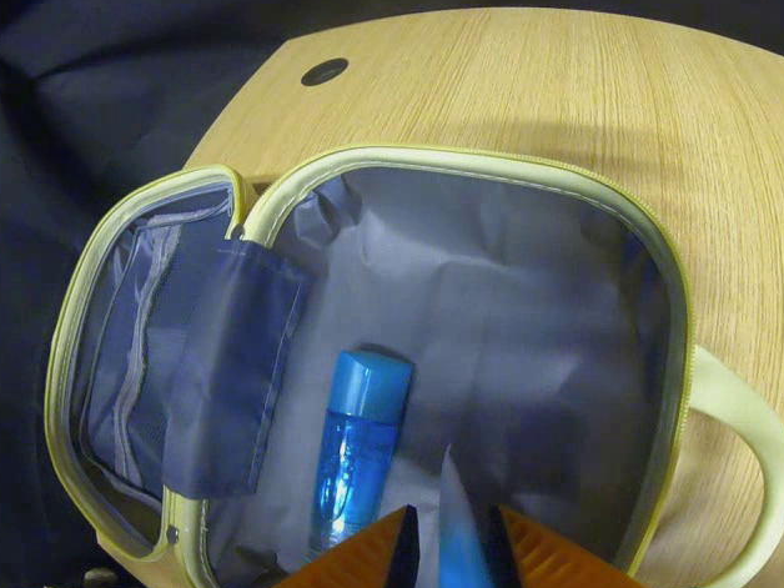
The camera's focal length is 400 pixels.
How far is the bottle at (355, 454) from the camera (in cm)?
19.4
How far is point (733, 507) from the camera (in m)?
0.15
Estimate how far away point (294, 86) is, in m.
0.33
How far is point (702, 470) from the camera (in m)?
0.16
